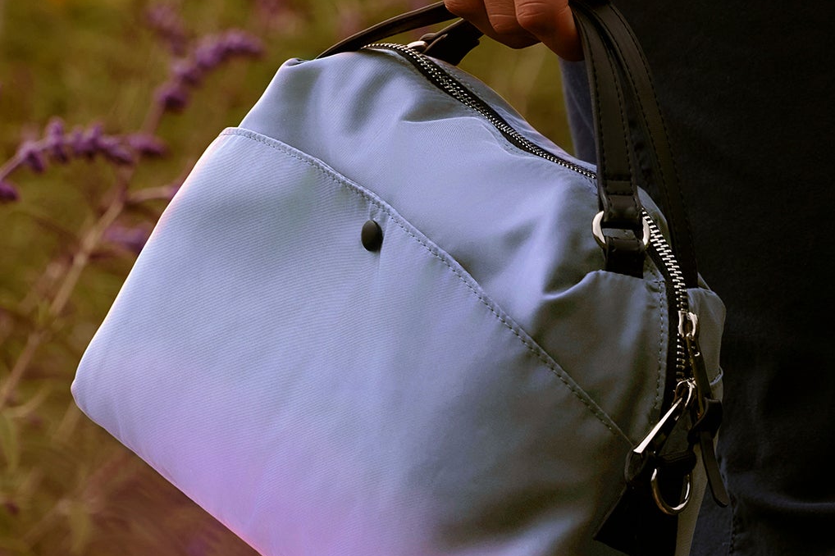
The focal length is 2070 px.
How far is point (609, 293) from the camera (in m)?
0.750
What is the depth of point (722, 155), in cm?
81.5
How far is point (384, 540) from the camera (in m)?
0.751
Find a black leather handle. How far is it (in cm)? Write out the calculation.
Location: (609, 113)
Edges: (437, 1), (697, 275)
Span in the image = √((697 − 437)² + (275 − 1)²) = 378 px
True span ≈ 14.2 cm
Depth = focal length × true span / span in the image = 2070 × 14.2 / 378 = 77.8 cm
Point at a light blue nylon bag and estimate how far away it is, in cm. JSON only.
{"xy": [421, 374], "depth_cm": 75.0}
